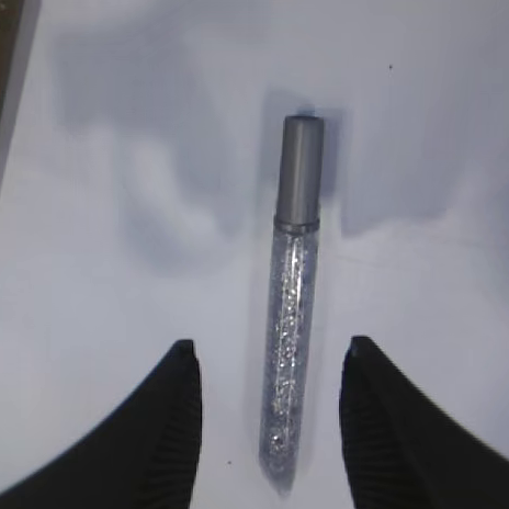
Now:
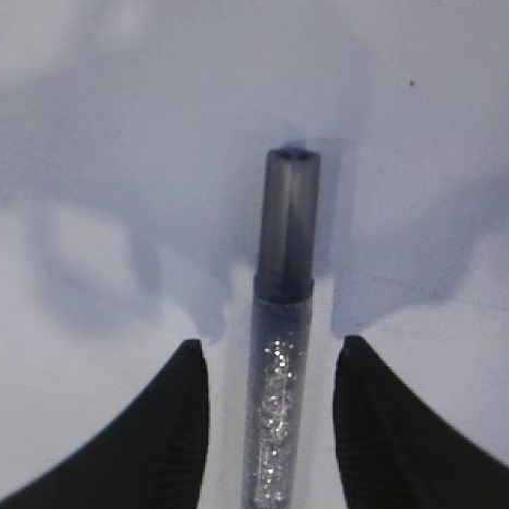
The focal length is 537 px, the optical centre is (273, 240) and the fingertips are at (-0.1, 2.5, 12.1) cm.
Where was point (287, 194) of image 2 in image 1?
[300, 147]
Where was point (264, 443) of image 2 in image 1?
[281, 353]
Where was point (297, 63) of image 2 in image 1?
[308, 48]
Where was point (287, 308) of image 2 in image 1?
[299, 239]
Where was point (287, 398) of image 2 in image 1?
[300, 315]
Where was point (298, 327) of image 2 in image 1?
[308, 254]
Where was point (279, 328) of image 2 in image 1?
[292, 255]
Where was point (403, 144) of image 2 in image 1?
[386, 113]
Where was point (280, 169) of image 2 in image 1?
[294, 127]
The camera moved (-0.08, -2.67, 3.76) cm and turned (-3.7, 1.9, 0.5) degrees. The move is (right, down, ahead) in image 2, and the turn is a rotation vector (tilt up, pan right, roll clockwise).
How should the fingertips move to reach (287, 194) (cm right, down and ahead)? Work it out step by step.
Same point in image 1: (300, 147)
Lens distortion: small
Corrected for the turn = (300, 147) rotated by (3.7, -1.9, -0.5) degrees = (281, 111)
Shift in y = 111 − 194 = -83 px
Pixels from centre = 111 − 240 = -129 px
Depth = (focal length × move down − pixels from centre × move ahead) ÷ shift = (537 × (-2.67) − (-129) × 3.76) ÷ (-83) = (-1433.79 − (-485.04)) ÷ (-83) = -948.75 ÷ (-83) = 11.4 cm
Right of the camera = (x − centre x) × depth ÷ focal length = (287 − 273) × 11.4 ÷ 537 = 0.3 cm
Down from the camera = (y − centre y) × depth ÷ focal length = (194 − 240) × 11.4 ÷ 537 = -1.0 cm
From the fingertips = (right, down, depth) − fingertips = (0.3, -1.0, 11.4) − (-0.1, 2.5, 12.1) = (0.4, -3.5, -0.7) cm
Between the fingers? no
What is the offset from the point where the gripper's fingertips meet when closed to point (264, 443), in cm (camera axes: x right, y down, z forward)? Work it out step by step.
Same point in image 1: (281, 353)
Lens distortion: small
Corrected for the turn = (281, 353) rotated by (3.7, -1.9, -0.5) degrees = (264, 317)
Shift in y = 317 − 443 = -126 px
Pixels from centre = 317 − 240 = 77 px
Depth = (focal length × move down − pixels from centre × move ahead) ÷ shift = (537 × (-2.67) − 77 × 3.76) ÷ (-126) = (-1433.79 − 289.52) ÷ (-126) = -1723.31 ÷ (-126) = 13.7 cm
Right of the camera = (x − centre x) × depth ÷ focal length = (264 − 273) × 13.7 ÷ 537 = -0.2 cm
Down from the camera = (y − centre y) × depth ÷ focal length = (443 − 240) × 13.7 ÷ 537 = 5.2 cm
From the fingertips = (right, down, depth) − fingertips = (-0.2, 5.2, 13.7) − (-0.1, 2.5, 12.1) = (-0.1, 2.7, 1.6) cm
Between the fingers? no
